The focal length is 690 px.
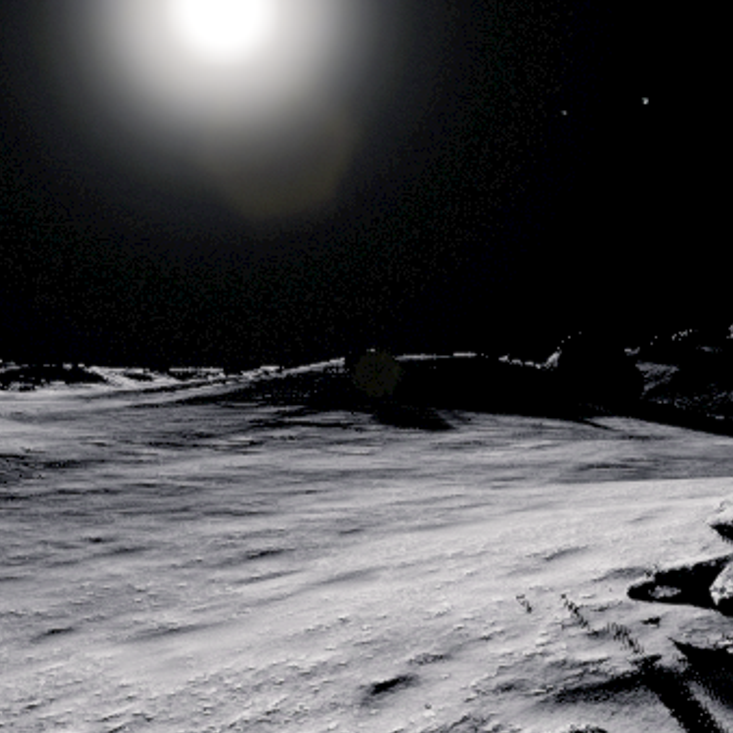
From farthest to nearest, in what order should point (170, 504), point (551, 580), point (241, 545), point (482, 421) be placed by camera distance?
1. point (482, 421)
2. point (170, 504)
3. point (241, 545)
4. point (551, 580)

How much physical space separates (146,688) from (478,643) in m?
2.28

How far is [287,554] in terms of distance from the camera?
865 cm

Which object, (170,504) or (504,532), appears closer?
(504,532)

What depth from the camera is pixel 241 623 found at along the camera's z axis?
18.9ft

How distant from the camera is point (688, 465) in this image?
45.8 ft

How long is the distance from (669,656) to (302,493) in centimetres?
1046

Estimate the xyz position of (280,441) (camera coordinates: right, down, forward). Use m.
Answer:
(-2.47, 2.36, 20.57)

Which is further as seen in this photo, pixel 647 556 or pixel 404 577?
pixel 404 577

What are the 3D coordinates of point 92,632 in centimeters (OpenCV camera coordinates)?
(-257, 254, 644)

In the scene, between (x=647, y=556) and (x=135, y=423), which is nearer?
(x=647, y=556)

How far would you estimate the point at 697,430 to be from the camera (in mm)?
23024

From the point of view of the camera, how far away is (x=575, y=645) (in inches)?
152

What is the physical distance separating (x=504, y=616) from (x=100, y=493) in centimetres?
1121

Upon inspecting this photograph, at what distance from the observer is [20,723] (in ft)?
14.4

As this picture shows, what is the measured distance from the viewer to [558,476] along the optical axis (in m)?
13.3

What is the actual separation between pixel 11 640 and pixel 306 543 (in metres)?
3.69

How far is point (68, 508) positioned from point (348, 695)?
10289mm

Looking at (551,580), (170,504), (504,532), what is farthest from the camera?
(170,504)

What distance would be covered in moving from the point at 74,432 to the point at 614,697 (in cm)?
2203

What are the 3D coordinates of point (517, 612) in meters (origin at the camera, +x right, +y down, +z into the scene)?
(1.07, 1.76, 4.63)

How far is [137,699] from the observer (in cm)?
439

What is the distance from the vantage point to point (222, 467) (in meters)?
16.7
